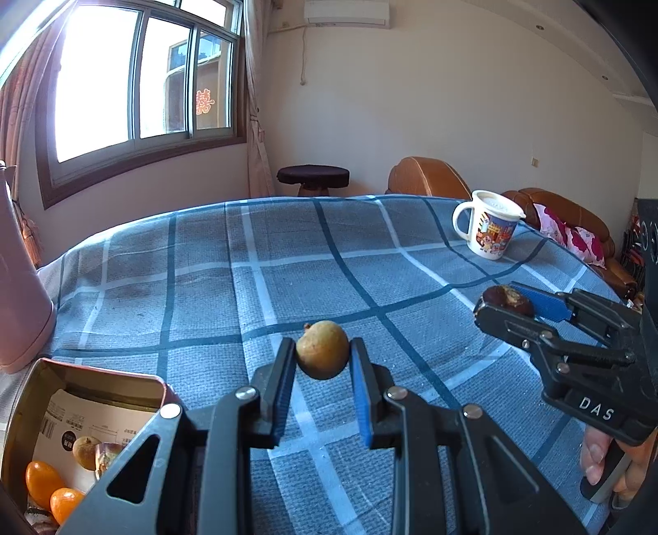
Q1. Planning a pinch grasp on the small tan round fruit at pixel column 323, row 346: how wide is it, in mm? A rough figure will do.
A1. 23

